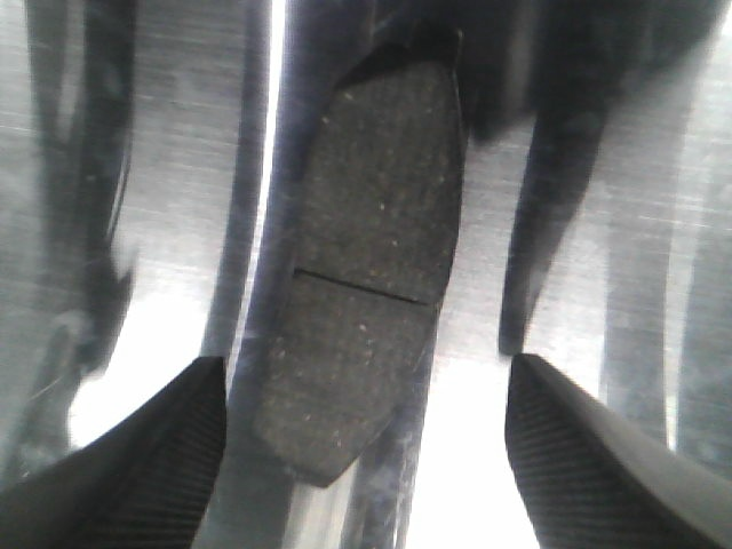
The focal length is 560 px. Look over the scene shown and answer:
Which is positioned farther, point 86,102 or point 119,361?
point 119,361

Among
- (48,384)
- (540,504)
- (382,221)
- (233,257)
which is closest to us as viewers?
(540,504)

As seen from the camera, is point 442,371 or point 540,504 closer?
point 540,504

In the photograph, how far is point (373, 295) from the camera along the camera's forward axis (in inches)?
5.60

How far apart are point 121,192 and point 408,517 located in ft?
0.414

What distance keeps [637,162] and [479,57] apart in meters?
0.044

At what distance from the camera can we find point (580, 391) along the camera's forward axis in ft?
0.330

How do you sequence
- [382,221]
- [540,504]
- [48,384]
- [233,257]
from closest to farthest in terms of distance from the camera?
[540,504] < [382,221] < [233,257] < [48,384]

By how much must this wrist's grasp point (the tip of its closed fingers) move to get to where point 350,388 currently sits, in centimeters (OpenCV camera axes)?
(-0.4, 0.6, 3.1)

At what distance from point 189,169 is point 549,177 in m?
0.092

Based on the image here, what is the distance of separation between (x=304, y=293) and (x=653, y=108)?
0.305ft

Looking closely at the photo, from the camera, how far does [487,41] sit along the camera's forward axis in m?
0.129

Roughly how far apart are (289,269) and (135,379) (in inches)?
2.46

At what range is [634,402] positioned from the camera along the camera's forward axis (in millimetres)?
149

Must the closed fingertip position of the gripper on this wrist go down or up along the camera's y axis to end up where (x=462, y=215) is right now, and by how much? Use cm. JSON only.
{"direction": "up", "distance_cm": 4.0}

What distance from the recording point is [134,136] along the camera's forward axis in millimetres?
150

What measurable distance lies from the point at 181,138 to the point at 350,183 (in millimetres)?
48

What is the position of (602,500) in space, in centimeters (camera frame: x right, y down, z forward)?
(3.2, 3.3, 7.8)

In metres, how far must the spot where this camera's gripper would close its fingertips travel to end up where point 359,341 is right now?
0.028

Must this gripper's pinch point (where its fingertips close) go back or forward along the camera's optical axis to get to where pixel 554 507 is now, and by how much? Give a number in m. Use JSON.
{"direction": "back", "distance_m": 0.025}

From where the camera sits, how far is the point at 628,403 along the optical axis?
0.150m

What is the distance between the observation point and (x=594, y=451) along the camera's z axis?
0.082 m

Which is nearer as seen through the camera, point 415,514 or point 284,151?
point 284,151

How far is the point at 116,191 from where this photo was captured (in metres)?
0.156

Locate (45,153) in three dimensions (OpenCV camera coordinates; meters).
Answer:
(-0.087, -0.028, 0.155)

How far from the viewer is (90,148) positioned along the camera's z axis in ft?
0.501

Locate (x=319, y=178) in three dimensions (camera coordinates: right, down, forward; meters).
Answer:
(-0.011, -0.019, 0.137)
